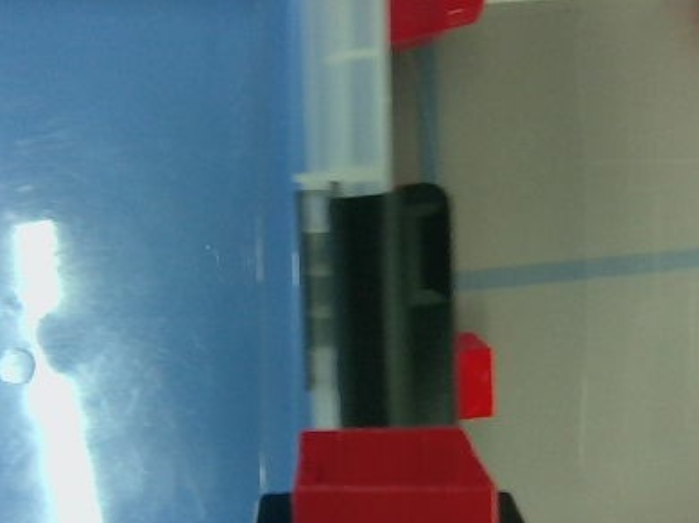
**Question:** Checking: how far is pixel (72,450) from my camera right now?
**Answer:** Around 0.370 meters

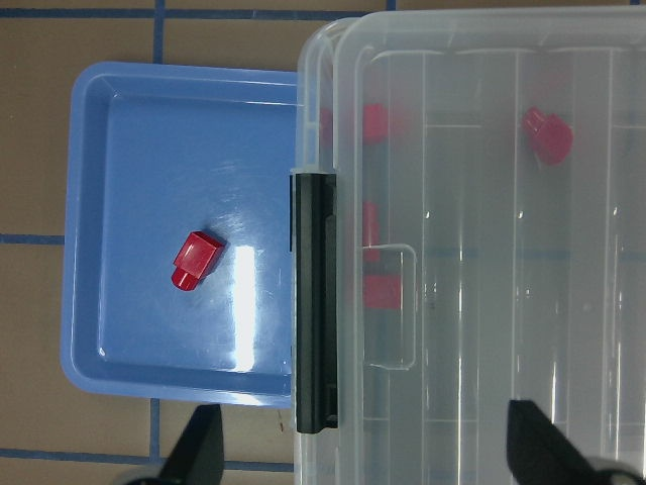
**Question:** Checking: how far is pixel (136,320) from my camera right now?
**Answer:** Around 0.491 meters

